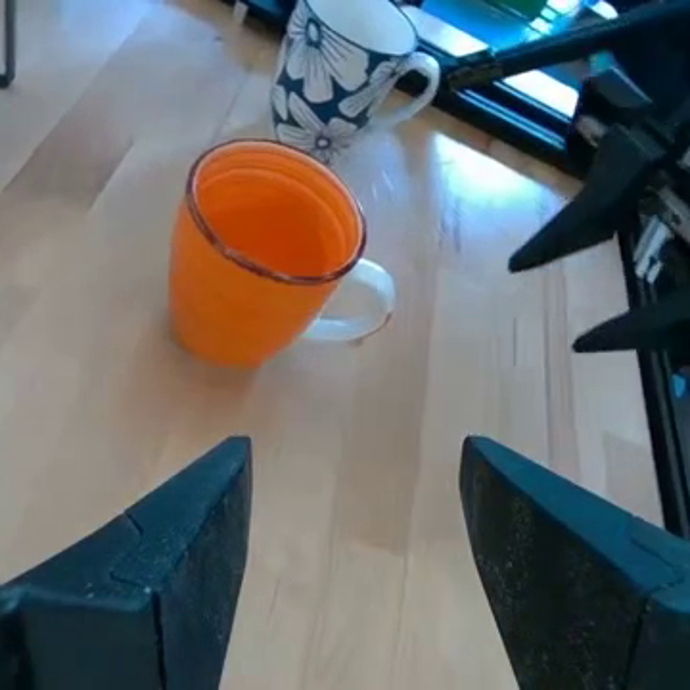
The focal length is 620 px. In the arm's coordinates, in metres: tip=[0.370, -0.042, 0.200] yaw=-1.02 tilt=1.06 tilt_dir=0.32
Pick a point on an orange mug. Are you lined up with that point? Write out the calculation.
Orange mug: pixel (267, 236)
Spot straight below the gripper: (139, 674)
Error right in the image ≈ 0.022 m
Error up in the image ≈ 0.200 m
Image right, in the arm's axes = (cos(yaw), sin(yaw)) = (cos(-1.02), sin(-1.02)) = (0.523, -0.852)
Image up, in the arm's axes = (-sin(yaw), cos(yaw)) = (0.852, 0.523)
Move = error right · image right + error up · image up = 0.022 · (0.523, -0.852) + 0.200 · (0.852, 0.523) = (0.182, 0.086) m
Target = tip + move = (0.370, -0.042) + (0.182, 0.086) = (0.552, 0.044) m
Length of the move = √(0.182² + 0.086²) = 0.201 m
Lined up (within 0.02 m)? 0.201 ≥ 0.02, so no
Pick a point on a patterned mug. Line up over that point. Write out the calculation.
Patterned mug: pixel (349, 54)
Spot straight below the gripper: (139, 674)
Error right in the image ≈ 0.058 m
Error up in the image ≈ 0.349 m
Image right, in the arm's axes = (cos(yaw), sin(yaw)) = (cos(-1.02), sin(-1.02)) = (0.523, -0.852)
Image up, in the arm's axes = (-sin(yaw), cos(yaw)) = (0.852, 0.523)
Move = error right · image right + error up · image up = 0.058 · (0.523, -0.852) + 0.349 · (0.852, 0.523) = (0.328, 0.133) m
Target = tip + move = (0.370, -0.042) + (0.328, 0.133) = (0.698, 0.091) m
Length of the move = √(0.328² + 0.133²) = 0.354 m
Lined up already (within 0.02 m)? 0.354 ≥ 0.02, so no
